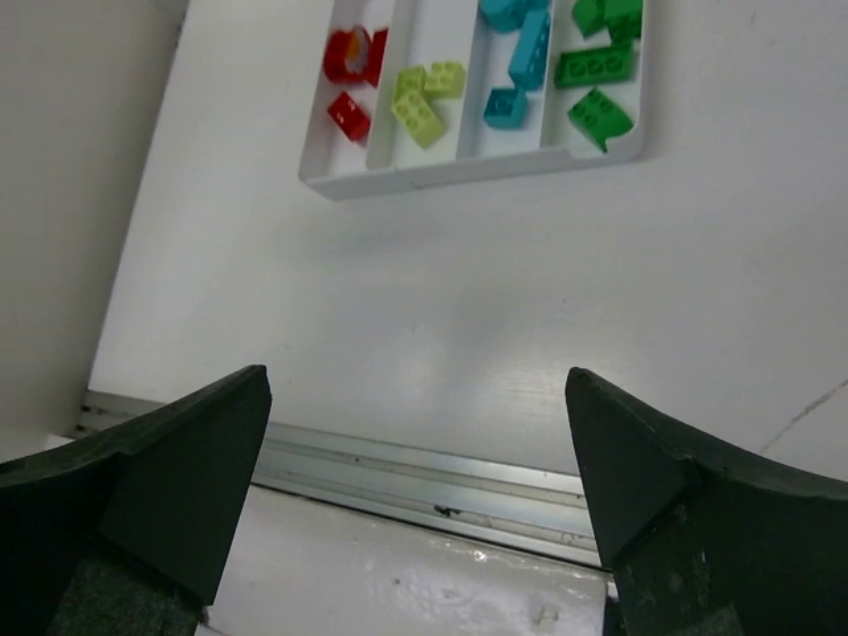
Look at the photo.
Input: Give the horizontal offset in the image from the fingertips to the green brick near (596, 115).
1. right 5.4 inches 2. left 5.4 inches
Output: 1. right 5.4 inches
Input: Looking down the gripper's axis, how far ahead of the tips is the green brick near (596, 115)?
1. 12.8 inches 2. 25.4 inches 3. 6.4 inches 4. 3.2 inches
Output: 1. 12.8 inches
